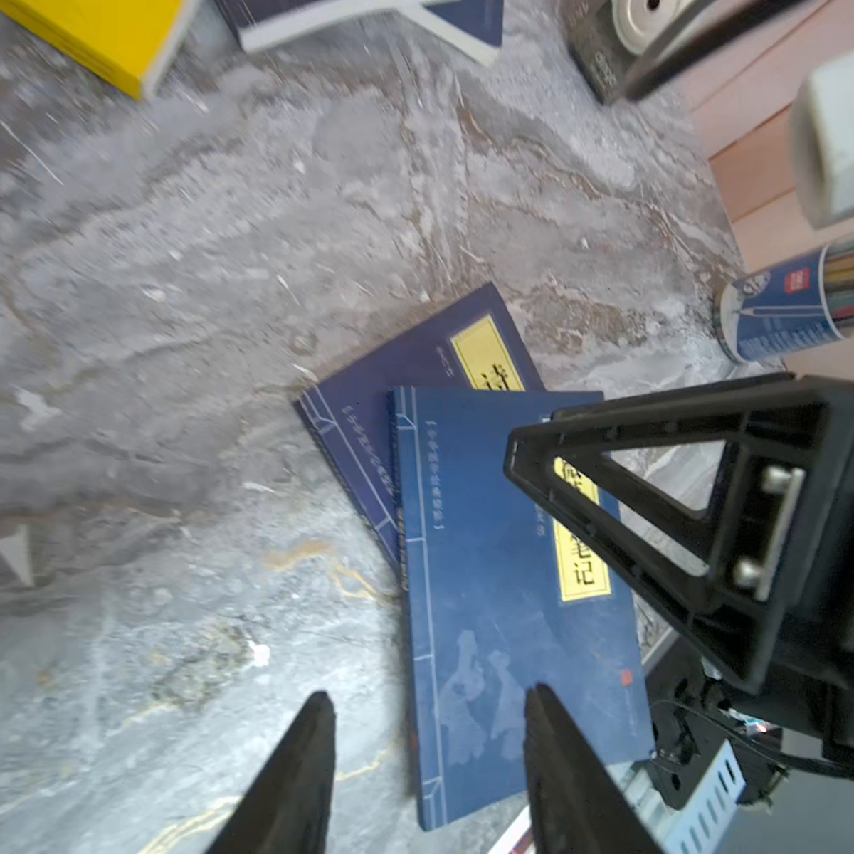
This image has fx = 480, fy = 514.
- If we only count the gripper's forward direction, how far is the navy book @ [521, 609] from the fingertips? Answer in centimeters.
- about 11.4 centimeters
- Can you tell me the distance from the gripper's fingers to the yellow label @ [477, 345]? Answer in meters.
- about 0.189 meters
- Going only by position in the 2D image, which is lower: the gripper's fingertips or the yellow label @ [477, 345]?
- the gripper's fingertips
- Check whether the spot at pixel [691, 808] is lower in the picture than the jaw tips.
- yes
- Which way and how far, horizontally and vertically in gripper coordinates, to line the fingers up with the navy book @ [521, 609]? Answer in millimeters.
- right: 45 millimeters; down: 92 millimeters
